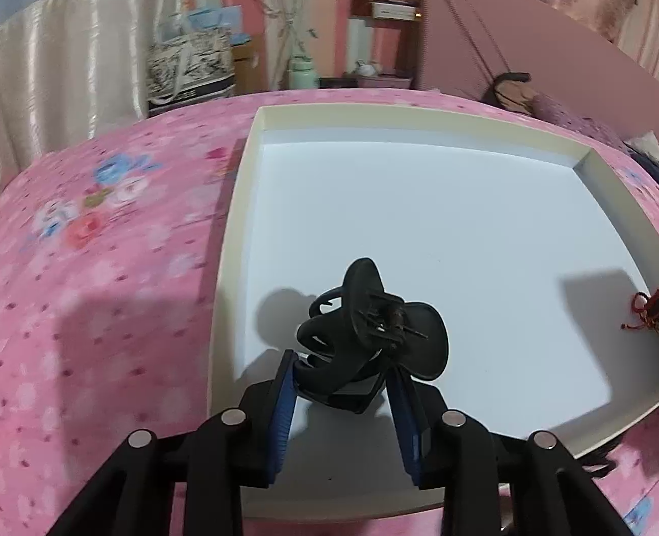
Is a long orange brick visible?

nope

